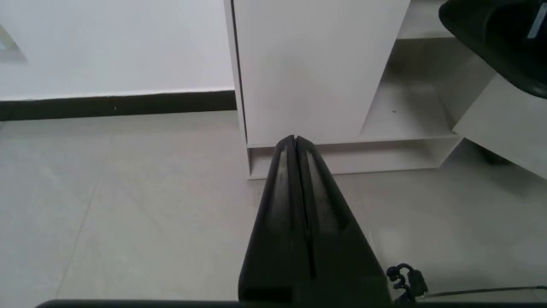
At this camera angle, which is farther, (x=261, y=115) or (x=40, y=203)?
(x=40, y=203)

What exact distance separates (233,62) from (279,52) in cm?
7.9

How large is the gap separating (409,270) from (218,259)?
1.425 feet

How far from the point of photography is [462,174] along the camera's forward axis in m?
0.80

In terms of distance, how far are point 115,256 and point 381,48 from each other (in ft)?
2.30

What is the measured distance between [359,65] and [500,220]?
598 millimetres

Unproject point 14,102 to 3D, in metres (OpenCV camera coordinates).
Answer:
(-0.750, -0.165, 0.811)

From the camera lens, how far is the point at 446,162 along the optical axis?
2.681 feet

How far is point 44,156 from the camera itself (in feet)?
2.60

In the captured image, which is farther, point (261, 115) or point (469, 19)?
point (261, 115)

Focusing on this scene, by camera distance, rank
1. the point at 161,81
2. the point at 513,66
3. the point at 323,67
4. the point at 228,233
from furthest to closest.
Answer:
the point at 161,81 > the point at 228,233 > the point at 323,67 > the point at 513,66

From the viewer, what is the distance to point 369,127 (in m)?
0.68

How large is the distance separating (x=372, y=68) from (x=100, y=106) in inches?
30.65

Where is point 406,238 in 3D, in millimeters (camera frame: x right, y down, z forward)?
(341, 200, 686)

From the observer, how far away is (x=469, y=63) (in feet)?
2.04

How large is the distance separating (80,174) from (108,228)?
199mm

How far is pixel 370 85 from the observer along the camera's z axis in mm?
535

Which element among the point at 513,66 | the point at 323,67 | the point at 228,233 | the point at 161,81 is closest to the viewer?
the point at 513,66

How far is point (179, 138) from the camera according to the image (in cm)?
83.5

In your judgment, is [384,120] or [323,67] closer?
[323,67]

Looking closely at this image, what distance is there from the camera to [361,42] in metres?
0.46

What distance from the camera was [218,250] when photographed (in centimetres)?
64.9

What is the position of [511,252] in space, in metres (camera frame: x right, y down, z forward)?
(0.595, 0.232, 0.668)
